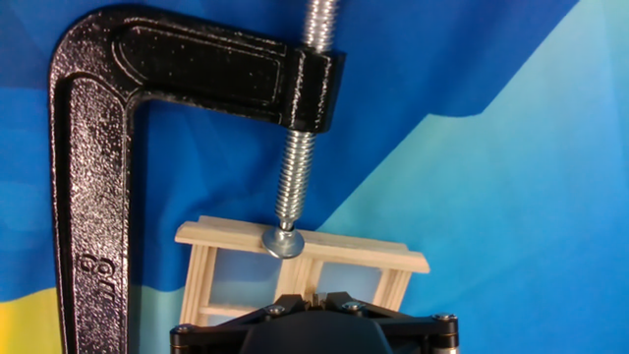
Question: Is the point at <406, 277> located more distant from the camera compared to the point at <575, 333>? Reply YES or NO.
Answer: NO

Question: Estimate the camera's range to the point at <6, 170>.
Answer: about 23.3 centimeters

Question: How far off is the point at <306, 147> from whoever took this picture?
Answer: about 21.9 centimeters

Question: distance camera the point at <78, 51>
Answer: about 20.1 centimeters

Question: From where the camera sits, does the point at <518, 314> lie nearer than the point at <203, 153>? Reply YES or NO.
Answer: NO

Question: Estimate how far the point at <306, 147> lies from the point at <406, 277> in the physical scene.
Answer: about 11.2 centimeters

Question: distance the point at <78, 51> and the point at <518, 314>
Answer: about 31.6 centimeters

